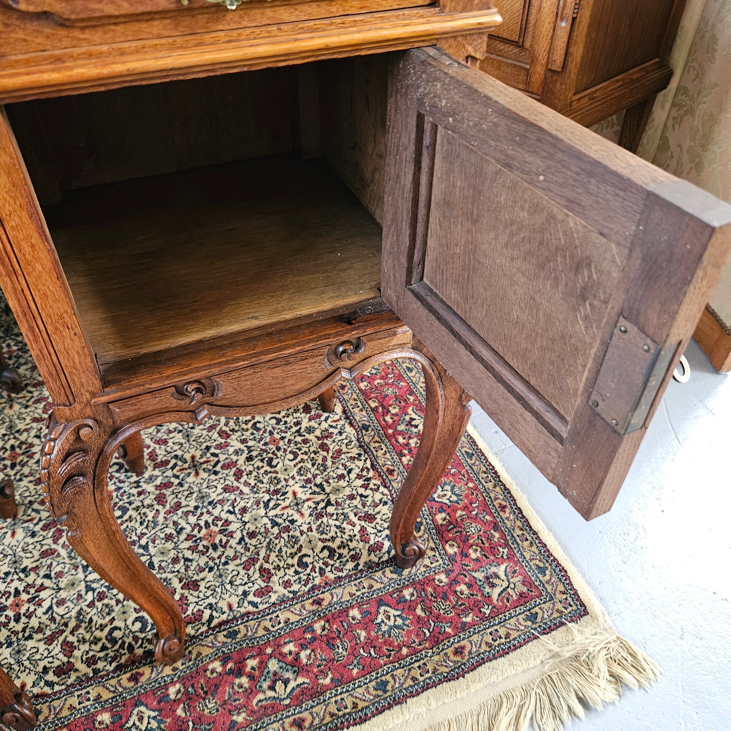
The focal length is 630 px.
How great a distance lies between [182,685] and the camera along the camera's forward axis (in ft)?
3.35

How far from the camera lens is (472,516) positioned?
4.17 ft

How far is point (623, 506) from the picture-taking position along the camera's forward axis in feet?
4.32

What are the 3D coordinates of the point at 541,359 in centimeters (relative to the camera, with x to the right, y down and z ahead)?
(15, -1, 55)

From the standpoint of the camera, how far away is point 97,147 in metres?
1.03

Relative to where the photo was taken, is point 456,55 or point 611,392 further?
point 456,55

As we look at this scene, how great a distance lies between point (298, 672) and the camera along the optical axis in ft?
3.41

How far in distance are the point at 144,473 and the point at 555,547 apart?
34.1 inches

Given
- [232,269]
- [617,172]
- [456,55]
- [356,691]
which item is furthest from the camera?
[356,691]

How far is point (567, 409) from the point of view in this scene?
534mm

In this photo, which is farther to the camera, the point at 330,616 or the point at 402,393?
the point at 402,393

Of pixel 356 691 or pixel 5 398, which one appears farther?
pixel 5 398

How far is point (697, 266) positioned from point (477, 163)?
0.76ft

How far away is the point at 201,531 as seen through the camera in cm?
124

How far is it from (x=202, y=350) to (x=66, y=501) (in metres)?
0.25

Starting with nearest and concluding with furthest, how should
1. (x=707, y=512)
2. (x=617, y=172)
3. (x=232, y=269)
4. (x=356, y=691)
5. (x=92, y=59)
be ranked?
(x=617, y=172)
(x=92, y=59)
(x=232, y=269)
(x=356, y=691)
(x=707, y=512)

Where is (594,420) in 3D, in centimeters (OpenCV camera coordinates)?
(18, 4, 50)

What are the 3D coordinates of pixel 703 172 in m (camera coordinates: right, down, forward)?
(0.87, -0.50, 1.62)

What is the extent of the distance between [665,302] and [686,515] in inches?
42.6

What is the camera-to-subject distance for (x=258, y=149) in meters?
1.15

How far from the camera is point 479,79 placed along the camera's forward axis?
0.53 meters

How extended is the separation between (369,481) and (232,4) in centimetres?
99

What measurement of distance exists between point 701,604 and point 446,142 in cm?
102
